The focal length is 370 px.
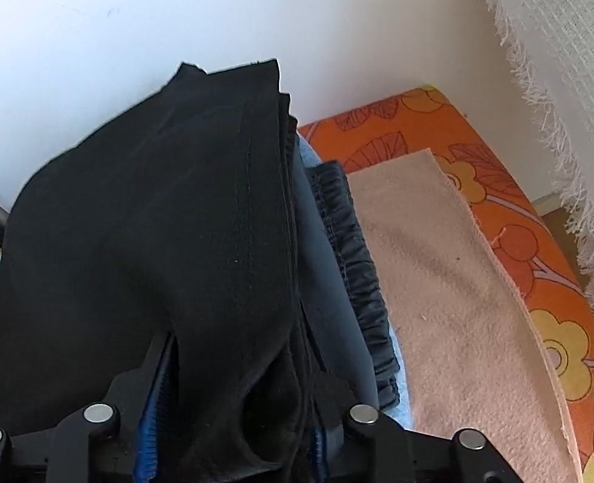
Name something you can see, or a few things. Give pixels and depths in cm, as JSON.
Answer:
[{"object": "elastic waistband", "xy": [363, 278], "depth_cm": 17.8}, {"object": "orange flowered cover", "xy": [543, 302], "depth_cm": 20.6}]

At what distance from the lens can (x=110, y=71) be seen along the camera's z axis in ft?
0.843

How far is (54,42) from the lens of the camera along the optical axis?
0.710ft

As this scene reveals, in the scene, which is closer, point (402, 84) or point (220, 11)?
point (220, 11)

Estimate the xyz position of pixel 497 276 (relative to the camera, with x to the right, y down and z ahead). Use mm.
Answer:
(135, 21, 222)

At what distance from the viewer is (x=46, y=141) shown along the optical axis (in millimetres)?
278

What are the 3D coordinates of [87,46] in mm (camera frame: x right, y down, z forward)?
(-157, -159, 231)

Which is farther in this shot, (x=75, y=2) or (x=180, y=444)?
(x=75, y=2)

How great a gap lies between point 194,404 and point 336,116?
12.81 inches

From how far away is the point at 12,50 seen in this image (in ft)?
0.669

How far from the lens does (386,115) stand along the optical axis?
0.342 meters

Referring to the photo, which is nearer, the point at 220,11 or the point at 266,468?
the point at 266,468

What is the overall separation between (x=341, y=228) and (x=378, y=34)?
0.218 meters

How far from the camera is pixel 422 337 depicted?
0.708 feet

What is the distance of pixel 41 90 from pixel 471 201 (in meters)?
0.359

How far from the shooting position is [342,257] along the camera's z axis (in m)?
0.187

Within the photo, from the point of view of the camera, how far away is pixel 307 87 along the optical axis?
0.327 meters

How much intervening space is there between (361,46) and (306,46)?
5.4 centimetres
